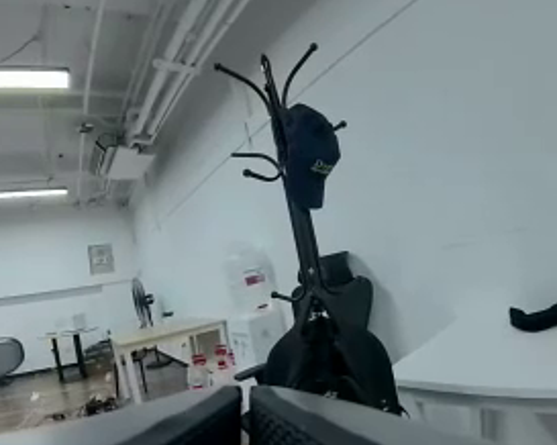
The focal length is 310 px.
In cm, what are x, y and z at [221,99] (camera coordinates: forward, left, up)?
(256.0, 48.3, 107.7)

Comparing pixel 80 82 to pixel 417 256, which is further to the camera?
pixel 80 82

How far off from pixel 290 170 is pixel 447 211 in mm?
787

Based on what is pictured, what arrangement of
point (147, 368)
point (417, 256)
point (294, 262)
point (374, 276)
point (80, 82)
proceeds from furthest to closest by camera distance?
point (147, 368) > point (80, 82) > point (294, 262) > point (374, 276) > point (417, 256)

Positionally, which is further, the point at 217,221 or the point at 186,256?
the point at 186,256

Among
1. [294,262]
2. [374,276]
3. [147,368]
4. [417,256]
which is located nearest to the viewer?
[417,256]

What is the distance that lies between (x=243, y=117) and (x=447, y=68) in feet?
4.998

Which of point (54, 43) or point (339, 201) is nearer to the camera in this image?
point (339, 201)

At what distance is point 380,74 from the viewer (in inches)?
54.31

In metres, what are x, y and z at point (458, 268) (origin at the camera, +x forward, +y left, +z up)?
(1.149, -0.725, -0.176)

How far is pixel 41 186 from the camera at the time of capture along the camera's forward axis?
3933 millimetres

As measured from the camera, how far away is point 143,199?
15.431ft

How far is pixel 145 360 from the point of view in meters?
4.010

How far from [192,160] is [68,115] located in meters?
1.727

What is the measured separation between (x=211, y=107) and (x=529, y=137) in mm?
2449

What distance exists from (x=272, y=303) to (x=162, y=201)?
2.571 meters

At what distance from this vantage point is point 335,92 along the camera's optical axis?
5.245 feet

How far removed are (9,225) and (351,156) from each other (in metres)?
5.372

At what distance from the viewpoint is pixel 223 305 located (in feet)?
8.905

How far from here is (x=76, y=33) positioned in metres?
2.205

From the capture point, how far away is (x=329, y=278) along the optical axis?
157.6 cm

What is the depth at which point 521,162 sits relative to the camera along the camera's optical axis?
0.949m

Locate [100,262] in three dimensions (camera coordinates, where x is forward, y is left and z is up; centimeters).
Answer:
(464.2, 297.0, -64.3)
